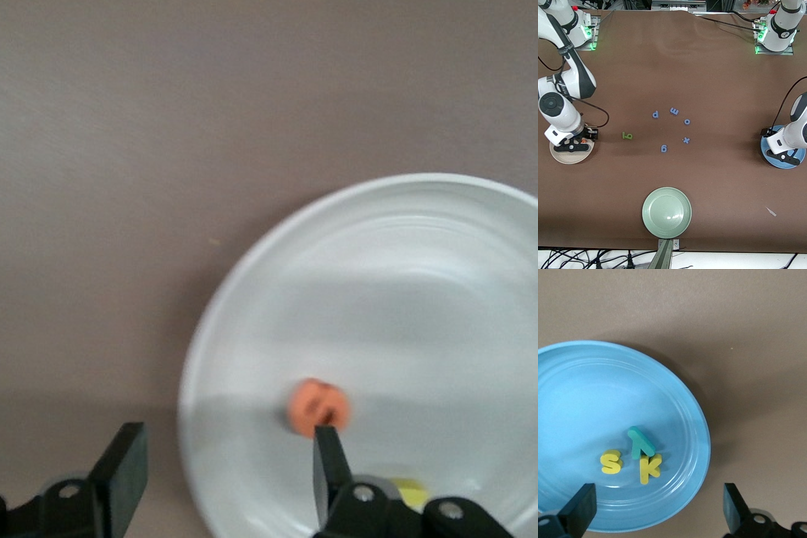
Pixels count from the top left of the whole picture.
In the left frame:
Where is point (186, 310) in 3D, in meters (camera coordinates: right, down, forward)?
(-0.037, 0.018, 0.208)

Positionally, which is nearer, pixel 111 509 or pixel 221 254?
pixel 111 509

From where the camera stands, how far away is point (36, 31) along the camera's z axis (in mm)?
192

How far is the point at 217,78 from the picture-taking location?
200 mm

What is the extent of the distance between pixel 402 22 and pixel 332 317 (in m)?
0.130

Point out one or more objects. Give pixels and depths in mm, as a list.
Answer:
- plate [455,299]: 212 mm

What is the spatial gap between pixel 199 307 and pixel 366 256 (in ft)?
0.251

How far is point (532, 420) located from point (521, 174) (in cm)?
11.4

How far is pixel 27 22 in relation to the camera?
19.2 cm

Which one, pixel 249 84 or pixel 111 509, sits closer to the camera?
pixel 111 509

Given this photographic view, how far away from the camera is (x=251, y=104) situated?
7.94 inches

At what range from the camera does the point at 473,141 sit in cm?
21.0

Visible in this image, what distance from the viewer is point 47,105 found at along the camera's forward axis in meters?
0.196

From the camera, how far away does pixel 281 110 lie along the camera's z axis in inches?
7.98

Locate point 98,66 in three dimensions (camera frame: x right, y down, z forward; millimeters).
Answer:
(-71, -84, 196)

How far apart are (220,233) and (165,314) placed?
0.141 ft

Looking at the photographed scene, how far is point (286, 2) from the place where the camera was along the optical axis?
0.651 ft
